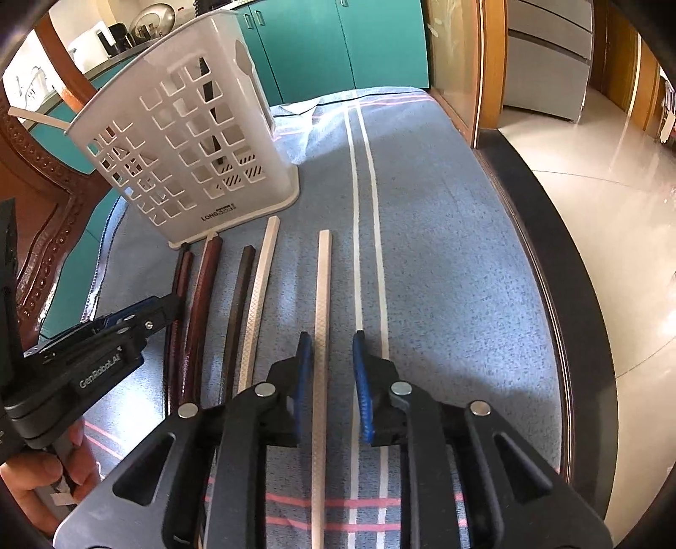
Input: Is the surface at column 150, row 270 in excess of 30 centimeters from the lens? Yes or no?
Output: no
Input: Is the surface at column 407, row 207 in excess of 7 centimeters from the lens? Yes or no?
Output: yes
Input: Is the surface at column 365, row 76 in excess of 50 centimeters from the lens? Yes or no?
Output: yes
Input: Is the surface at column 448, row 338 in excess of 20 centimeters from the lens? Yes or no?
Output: no
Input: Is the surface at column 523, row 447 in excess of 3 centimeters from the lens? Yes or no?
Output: yes
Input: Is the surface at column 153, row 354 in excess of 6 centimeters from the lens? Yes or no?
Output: yes
